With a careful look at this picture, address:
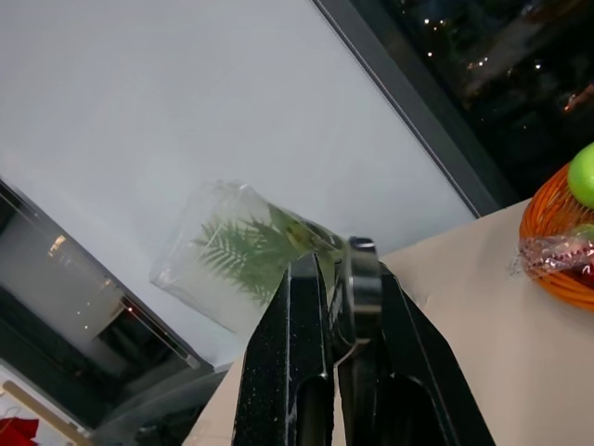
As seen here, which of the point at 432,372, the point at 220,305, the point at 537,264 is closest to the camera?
the point at 432,372

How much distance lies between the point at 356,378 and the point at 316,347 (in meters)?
0.01

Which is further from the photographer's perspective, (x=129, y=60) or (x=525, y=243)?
(x=129, y=60)

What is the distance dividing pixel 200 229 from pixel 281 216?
0.406ft

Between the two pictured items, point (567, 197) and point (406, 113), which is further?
point (406, 113)

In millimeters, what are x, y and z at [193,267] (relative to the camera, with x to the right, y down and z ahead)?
(-124, 55, 468)

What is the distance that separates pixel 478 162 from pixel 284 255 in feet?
1.59

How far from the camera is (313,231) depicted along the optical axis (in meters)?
0.46

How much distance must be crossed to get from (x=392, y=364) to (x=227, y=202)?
1.341 ft

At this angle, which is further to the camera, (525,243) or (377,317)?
(525,243)

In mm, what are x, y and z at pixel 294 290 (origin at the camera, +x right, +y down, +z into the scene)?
(1, 14, 76)

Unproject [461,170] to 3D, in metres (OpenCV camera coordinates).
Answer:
(0.328, -0.103, 0.704)

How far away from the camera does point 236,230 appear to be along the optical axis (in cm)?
45.3

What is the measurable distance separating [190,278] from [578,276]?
40.5cm

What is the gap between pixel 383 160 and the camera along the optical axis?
762 millimetres

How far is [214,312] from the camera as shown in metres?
0.49

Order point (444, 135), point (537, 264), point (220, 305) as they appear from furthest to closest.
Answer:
point (444, 135)
point (220, 305)
point (537, 264)

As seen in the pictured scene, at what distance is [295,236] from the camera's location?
1.471ft

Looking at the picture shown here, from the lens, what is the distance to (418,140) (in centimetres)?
71.8

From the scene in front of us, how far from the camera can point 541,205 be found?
380 mm

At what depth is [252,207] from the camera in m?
0.44

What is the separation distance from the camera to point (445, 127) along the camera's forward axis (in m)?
0.70

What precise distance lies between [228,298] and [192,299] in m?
0.05
